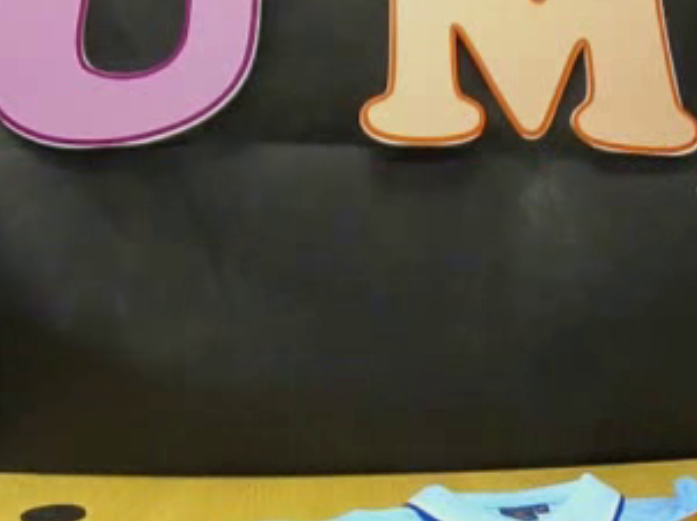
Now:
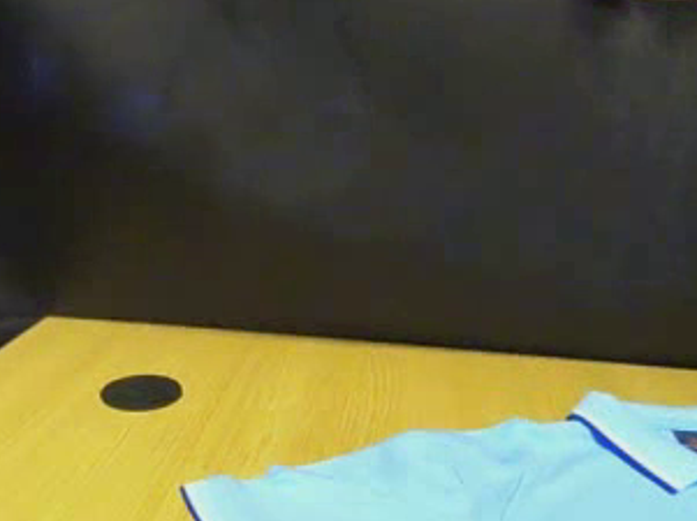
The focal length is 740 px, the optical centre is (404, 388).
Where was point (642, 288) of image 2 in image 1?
[475, 398]
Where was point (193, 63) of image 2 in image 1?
[80, 248]
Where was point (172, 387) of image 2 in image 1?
[78, 511]
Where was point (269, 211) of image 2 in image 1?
[151, 366]
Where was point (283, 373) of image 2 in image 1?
[171, 498]
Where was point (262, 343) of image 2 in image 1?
[156, 483]
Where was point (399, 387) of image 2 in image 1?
[266, 501]
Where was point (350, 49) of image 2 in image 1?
[200, 226]
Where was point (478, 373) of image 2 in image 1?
[338, 487]
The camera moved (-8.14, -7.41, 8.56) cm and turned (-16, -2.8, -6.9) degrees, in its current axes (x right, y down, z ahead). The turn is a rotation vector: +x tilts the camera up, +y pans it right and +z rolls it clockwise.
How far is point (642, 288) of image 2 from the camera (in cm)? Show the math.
Same point in image 1: (475, 398)
Lens distortion: too large to triangulate
Depth by eye ≈ 55.8 cm
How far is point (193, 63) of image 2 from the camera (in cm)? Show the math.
Same point in image 1: (80, 248)
Lens distortion: too large to triangulate
Depth by eye ≈ 47.2 cm
